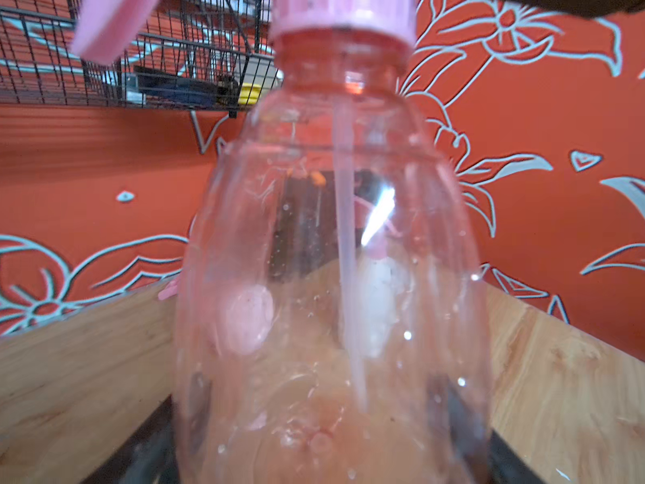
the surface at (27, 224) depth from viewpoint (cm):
32.9
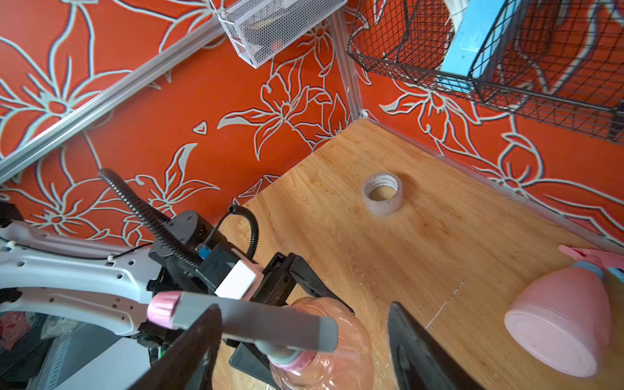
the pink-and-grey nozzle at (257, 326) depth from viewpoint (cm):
9.9
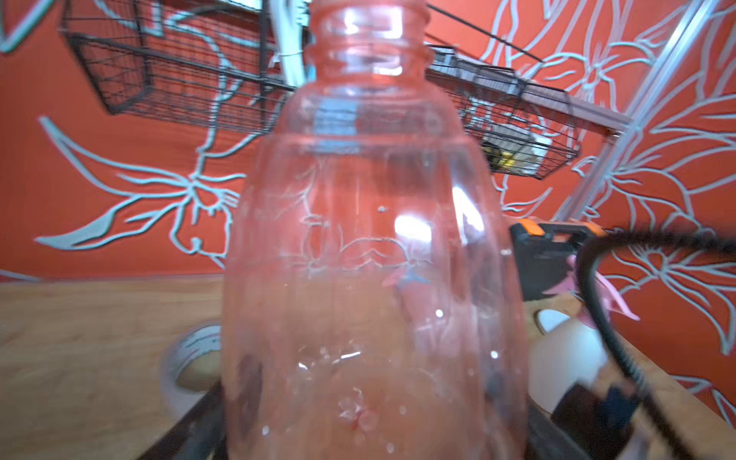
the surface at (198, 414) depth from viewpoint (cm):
6.7
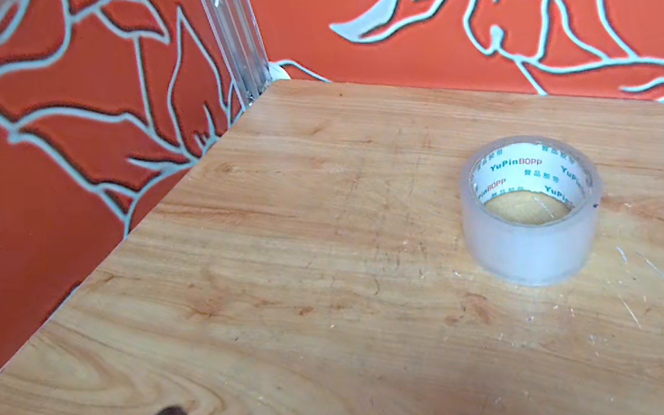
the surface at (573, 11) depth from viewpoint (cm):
38.8
